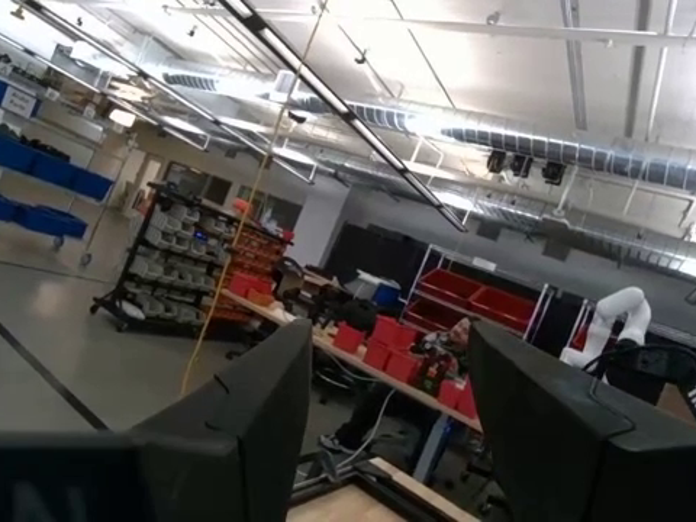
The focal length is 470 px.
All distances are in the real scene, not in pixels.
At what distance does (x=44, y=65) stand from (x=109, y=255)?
2.15 meters

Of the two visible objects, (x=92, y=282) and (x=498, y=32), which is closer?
(x=498, y=32)

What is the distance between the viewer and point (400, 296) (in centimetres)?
478.8

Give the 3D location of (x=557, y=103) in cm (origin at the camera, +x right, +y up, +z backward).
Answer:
(164.7, 123.5, -365.0)

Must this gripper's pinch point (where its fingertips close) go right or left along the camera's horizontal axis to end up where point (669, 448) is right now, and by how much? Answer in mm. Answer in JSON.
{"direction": "right", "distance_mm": 24}

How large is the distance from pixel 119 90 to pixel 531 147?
4.59 metres

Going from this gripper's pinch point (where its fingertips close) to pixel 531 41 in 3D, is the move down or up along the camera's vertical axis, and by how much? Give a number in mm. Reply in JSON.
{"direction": "up", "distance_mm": 1497}

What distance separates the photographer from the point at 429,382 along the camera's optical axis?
2393 millimetres

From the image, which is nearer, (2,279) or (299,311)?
(299,311)

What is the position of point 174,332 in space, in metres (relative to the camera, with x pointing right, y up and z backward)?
(-1.655, -0.688, -4.505)

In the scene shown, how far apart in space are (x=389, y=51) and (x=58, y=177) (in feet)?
12.03

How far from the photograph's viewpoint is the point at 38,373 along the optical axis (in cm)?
280.7

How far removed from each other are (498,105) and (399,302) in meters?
2.04

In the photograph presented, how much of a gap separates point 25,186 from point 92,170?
0.67 metres

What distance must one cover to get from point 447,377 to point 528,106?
2.58 metres

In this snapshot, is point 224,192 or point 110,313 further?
point 224,192

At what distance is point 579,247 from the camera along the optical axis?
15.600 ft

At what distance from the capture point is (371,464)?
3.046 feet

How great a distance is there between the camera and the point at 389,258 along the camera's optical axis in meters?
5.22

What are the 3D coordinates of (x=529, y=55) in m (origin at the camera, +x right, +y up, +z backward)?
(1.281, 1.442, -3.272)

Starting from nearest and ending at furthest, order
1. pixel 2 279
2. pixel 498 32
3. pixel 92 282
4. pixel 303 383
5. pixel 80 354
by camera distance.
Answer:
1. pixel 303 383
2. pixel 498 32
3. pixel 80 354
4. pixel 2 279
5. pixel 92 282

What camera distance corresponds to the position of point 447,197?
16.876 feet

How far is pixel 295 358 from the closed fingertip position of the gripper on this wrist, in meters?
0.03

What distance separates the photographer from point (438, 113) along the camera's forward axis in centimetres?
426.6

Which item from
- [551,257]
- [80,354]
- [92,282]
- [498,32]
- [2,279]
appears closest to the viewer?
[498,32]

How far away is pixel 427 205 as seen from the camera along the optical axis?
17.466ft

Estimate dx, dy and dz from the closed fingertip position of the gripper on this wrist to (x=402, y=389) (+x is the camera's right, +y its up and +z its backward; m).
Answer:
(0.262, -0.624, -2.237)
